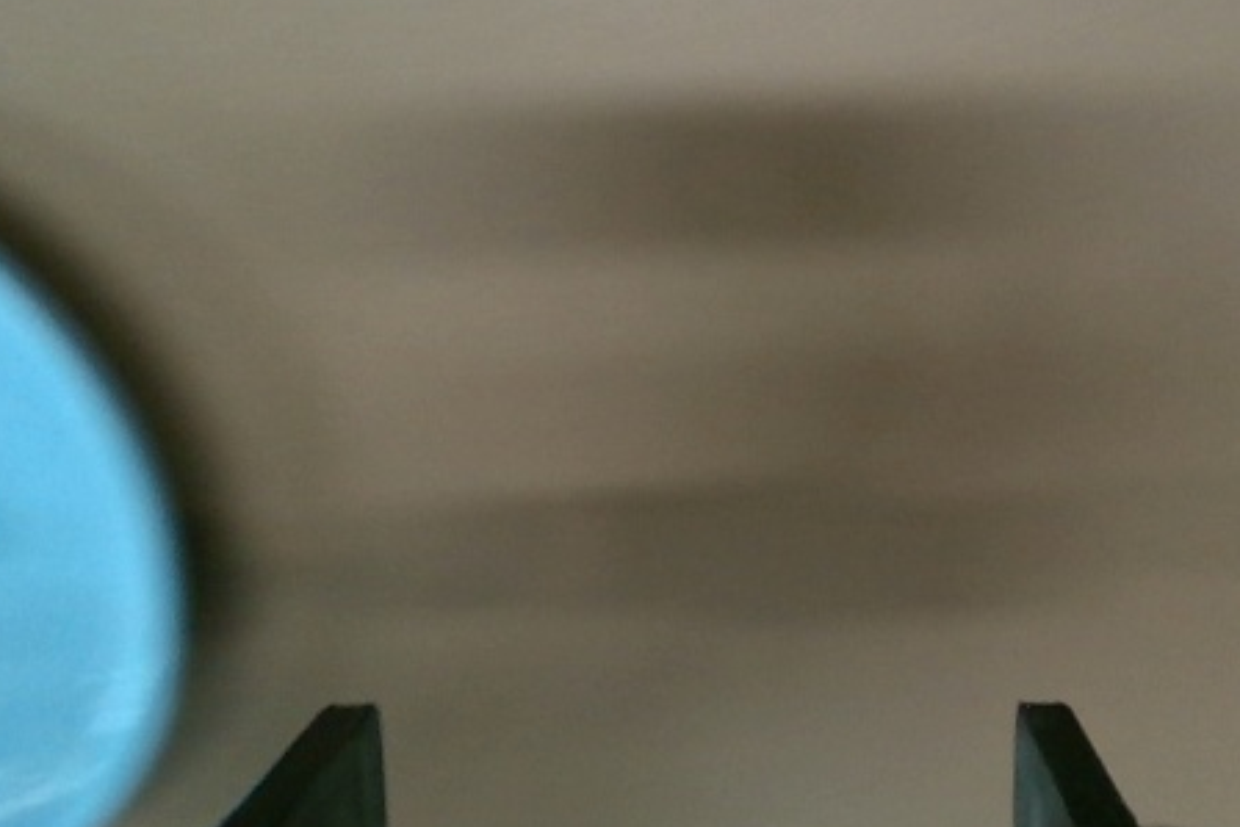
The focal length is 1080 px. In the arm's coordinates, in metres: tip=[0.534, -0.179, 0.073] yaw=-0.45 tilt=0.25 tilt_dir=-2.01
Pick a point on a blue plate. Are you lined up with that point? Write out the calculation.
Blue plate: at (26, 537)
Where the gripper would land: (722, 477)
Error right in the image: about -0.154 m
Error up in the image: about -0.008 m
Image right, in the arm's axes = (cos(yaw), sin(yaw)) = (cos(-0.45), sin(-0.45)) = (0.900, -0.435)
Image up, in the arm's axes = (-sin(yaw), cos(yaw)) = (0.435, 0.900)
Move = error right * image right + error up * image up = -0.154 * (0.900, -0.435) + (-0.008) * (0.435, 0.900) = (-0.142, 0.060) m
Target = tip + move = (0.534, -0.179) + (-0.142, 0.060) = (0.392, -0.119) m
Distance to move = sqrt((-0.142)^2 + 0.060^2) = 0.154 m
Lined up (within 0.02 m)? 0.154 >= 0.02, so no
